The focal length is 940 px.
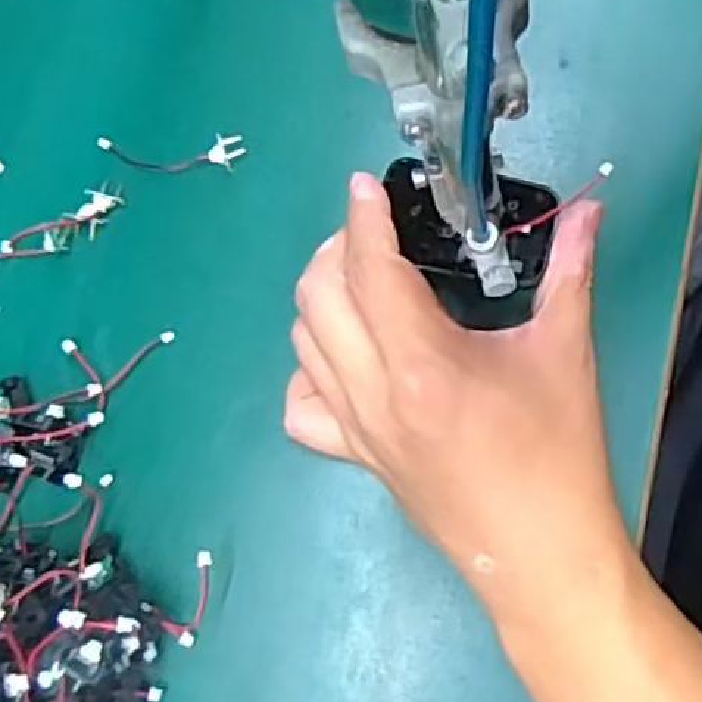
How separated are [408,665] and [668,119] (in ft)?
0.81

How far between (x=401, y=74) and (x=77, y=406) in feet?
0.74

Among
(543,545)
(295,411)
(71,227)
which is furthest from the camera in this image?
(71,227)

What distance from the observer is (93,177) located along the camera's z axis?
0.41 metres

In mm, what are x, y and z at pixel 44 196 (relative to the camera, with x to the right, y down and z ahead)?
(-131, -67, 411)

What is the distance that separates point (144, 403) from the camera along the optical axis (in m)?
0.39

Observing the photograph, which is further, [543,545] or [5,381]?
[5,381]

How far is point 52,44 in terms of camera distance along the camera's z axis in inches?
16.67

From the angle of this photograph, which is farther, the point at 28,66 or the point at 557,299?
the point at 28,66

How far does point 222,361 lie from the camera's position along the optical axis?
399mm

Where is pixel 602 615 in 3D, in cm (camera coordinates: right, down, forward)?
(8.4, 8.8, 31.7)

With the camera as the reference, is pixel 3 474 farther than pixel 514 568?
Yes

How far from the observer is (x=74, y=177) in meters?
0.41

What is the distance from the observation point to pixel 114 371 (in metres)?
0.40

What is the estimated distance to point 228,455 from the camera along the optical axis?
1.290 ft

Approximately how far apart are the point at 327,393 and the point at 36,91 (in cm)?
19.3

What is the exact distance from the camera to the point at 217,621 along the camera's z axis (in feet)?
1.24

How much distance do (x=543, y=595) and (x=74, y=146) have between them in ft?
0.88

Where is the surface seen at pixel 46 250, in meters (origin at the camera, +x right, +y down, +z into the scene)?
(-0.128, -0.043, 0.406)

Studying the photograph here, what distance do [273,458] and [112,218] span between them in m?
0.12

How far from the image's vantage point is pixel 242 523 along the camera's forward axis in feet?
1.27

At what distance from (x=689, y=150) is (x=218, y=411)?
0.23 metres

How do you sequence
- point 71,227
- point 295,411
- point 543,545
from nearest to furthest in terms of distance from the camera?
point 543,545
point 295,411
point 71,227
